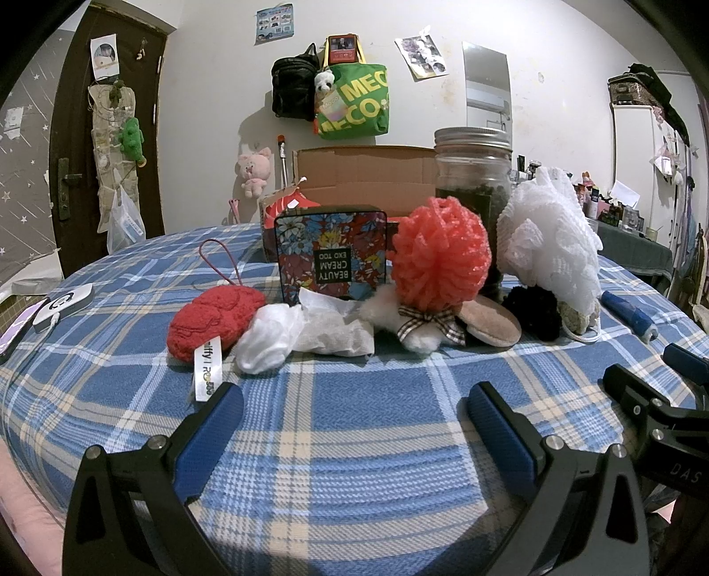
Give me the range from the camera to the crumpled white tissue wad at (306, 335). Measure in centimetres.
13.2 centimetres
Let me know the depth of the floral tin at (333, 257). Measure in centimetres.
16.2 centimetres
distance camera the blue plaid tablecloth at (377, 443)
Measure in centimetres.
8.8 centimetres
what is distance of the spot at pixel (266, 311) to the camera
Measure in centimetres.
13.5 centimetres
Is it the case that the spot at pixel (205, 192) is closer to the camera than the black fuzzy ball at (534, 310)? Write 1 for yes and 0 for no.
0
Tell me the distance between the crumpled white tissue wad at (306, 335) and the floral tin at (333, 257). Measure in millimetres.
54 millimetres
